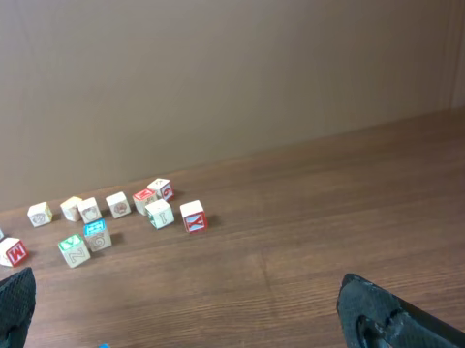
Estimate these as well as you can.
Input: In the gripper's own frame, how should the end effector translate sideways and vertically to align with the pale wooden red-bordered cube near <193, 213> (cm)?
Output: right: 0.7 centimeters and down: 15.8 centimeters
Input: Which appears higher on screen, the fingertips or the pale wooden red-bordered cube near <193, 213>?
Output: the pale wooden red-bordered cube near <193, 213>
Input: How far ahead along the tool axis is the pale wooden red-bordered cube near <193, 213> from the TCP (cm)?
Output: 29.8 centimeters
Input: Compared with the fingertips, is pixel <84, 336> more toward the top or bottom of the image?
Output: bottom
